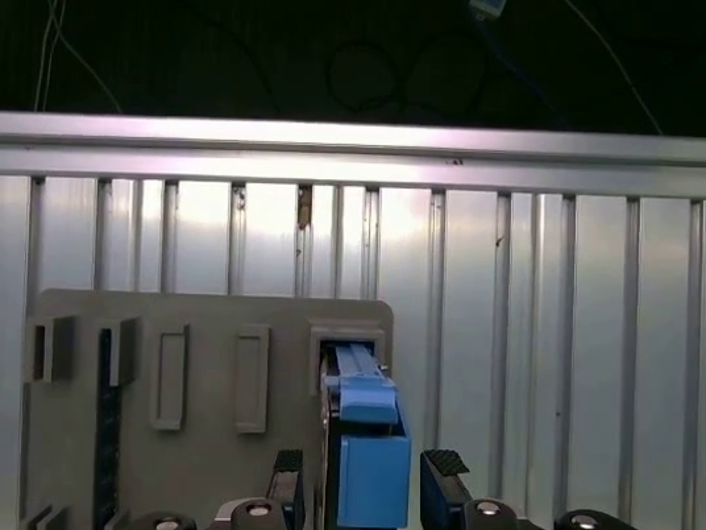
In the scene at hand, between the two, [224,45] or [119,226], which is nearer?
[119,226]

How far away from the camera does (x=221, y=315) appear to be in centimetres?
29.7

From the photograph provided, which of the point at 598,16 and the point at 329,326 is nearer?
the point at 329,326

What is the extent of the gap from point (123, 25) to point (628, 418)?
4.015 feet

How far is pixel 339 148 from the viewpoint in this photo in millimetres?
314

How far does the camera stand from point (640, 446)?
0.32 m

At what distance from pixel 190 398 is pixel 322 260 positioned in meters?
0.11

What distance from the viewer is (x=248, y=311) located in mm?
298

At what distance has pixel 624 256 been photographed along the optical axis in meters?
0.33

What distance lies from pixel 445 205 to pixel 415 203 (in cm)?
1.9

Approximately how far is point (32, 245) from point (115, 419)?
116mm

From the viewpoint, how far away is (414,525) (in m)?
0.31

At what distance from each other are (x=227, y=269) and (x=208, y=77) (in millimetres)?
959

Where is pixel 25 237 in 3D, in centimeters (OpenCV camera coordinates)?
(-19.5, -1.6, 30.2)

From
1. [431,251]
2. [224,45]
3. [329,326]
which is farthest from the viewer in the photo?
[224,45]

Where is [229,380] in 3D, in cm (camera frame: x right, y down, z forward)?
(-7.1, 6.6, 29.6)

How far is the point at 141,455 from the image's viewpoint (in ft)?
0.96

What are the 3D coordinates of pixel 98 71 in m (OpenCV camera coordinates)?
(-0.562, -0.426, 1.126)

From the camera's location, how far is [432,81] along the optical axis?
1.16 meters

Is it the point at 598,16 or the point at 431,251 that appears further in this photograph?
the point at 598,16

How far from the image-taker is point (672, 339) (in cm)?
32.5

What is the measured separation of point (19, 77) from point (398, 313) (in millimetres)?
1195

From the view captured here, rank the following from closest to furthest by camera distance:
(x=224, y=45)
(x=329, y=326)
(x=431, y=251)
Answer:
(x=329, y=326) < (x=431, y=251) < (x=224, y=45)
